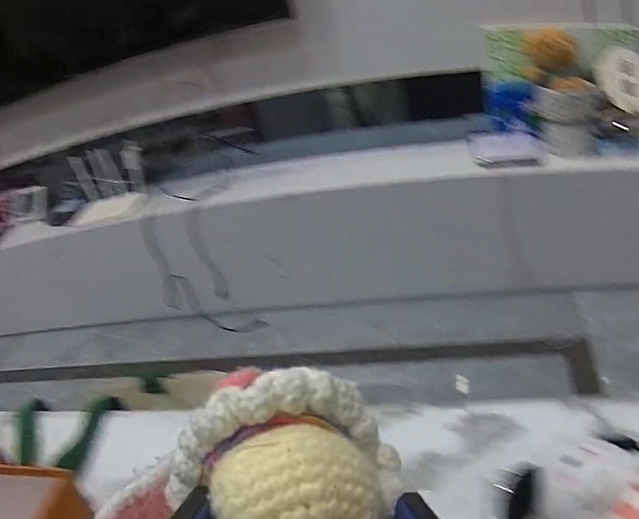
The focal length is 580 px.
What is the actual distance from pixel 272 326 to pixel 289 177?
1.215 feet

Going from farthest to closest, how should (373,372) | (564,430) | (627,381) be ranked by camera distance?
(373,372)
(627,381)
(564,430)

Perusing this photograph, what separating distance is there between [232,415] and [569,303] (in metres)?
1.284

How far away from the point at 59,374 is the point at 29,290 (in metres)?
0.315

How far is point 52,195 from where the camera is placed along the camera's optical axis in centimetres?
172.6

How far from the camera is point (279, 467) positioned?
122mm

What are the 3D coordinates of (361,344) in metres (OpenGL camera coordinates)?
(0.093, -0.186, -1.291)

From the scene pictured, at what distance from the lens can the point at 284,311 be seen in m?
1.475

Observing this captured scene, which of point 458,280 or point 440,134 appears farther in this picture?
point 440,134

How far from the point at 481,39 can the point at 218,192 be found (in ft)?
2.481

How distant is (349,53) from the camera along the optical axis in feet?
4.655

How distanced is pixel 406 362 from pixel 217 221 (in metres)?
0.560

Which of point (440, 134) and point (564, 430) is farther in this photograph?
point (440, 134)

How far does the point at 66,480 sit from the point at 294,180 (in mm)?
1148

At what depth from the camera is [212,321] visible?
59.22 inches

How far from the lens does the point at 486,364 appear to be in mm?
1147

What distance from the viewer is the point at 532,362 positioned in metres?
1.123

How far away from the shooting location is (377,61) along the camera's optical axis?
1.415m

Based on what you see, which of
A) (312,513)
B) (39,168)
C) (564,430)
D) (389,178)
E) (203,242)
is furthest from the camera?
(39,168)

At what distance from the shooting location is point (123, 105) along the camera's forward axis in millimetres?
1569

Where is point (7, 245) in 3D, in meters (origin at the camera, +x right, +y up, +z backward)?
(-0.910, 0.073, -1.558)

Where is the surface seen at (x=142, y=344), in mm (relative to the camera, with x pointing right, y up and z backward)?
(-463, -213, -1481)

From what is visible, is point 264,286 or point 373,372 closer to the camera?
point 373,372
